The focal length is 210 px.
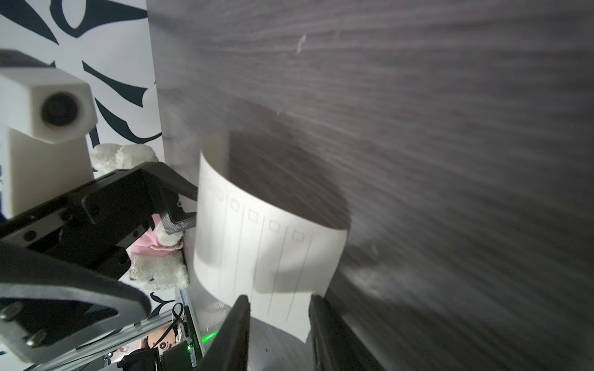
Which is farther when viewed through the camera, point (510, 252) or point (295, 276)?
point (295, 276)

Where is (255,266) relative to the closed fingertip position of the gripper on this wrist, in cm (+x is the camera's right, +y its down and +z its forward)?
(-1.6, -1.4, 0.7)

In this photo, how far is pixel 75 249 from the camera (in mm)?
143

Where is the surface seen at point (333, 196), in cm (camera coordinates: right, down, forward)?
(1.8, 0.3, 7.8)

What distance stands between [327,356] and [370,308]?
0.84 inches

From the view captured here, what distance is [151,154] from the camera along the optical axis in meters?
0.37

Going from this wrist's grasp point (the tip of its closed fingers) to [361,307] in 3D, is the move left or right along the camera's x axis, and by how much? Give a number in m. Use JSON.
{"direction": "right", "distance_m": 0.027}

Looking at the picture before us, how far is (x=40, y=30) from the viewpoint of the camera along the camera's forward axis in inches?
14.77

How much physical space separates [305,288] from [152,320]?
905 millimetres

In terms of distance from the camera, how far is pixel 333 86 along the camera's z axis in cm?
6.9

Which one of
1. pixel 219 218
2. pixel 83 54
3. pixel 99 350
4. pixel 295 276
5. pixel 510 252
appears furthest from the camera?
pixel 99 350

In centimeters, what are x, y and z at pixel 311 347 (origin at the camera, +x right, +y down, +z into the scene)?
(1.3, 7.4, 10.3)

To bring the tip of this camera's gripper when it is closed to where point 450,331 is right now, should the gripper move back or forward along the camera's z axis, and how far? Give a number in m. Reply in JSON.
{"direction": "back", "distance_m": 0.042}

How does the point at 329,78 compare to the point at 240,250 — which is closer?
the point at 329,78

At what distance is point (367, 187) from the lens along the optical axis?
66mm

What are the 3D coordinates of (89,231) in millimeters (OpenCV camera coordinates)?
(-143, 30, 151)

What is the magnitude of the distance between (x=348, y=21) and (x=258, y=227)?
0.08 metres

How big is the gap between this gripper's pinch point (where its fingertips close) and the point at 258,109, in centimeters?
9.1

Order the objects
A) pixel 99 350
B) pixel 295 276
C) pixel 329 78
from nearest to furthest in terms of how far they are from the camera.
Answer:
1. pixel 329 78
2. pixel 295 276
3. pixel 99 350

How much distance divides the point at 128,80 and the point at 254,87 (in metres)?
0.53

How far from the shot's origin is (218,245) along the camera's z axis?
0.12m

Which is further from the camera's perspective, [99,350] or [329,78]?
[99,350]

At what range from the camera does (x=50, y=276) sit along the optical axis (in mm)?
94

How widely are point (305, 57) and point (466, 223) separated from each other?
2.71 inches

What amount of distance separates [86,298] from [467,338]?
0.15 meters

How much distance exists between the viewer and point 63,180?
138 mm

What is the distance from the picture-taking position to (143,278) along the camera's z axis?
16.54 inches
